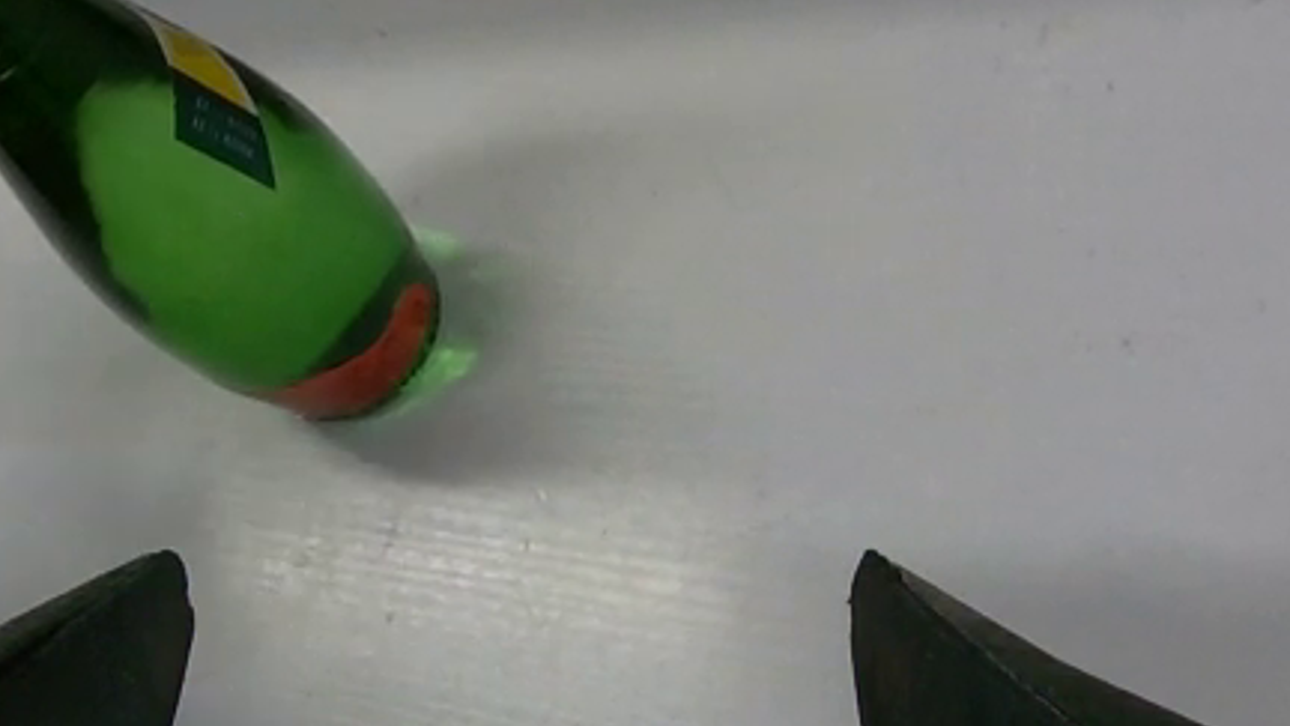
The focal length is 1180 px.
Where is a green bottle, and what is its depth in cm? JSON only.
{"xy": [183, 180], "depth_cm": 23.4}
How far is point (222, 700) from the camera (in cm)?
31.9
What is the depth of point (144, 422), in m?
0.35
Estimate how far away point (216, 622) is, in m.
0.33
